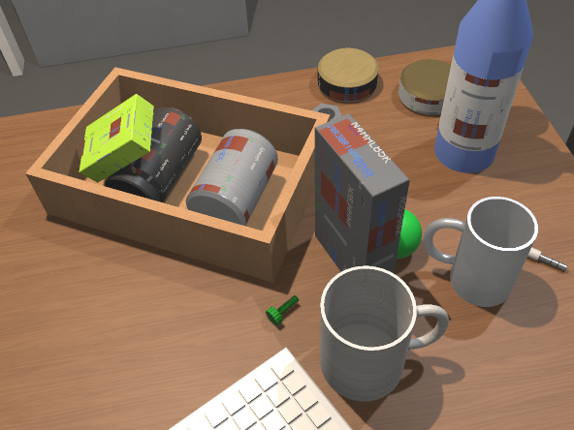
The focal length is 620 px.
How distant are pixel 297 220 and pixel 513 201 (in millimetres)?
237

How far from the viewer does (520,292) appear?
2.206ft

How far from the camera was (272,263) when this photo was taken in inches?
26.25

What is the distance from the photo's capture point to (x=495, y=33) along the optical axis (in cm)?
62.4

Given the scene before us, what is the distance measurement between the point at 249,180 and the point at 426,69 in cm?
32.2

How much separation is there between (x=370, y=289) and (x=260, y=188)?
0.632ft

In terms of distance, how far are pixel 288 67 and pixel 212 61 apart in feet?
0.898

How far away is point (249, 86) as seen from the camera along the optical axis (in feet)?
2.939

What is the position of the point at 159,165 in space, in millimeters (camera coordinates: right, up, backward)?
(-148, 58, -719)

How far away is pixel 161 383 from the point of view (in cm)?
62.5

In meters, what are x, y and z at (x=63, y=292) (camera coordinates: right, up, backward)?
(-0.249, -0.087, -0.693)

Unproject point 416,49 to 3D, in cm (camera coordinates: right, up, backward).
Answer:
(45.9, 58.6, -218.5)

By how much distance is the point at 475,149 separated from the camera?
2.444ft

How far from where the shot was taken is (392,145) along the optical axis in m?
0.812

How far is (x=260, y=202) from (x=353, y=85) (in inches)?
8.62

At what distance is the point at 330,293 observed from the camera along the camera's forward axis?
0.571 meters

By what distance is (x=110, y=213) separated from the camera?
0.704 m

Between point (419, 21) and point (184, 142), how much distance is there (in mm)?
1770
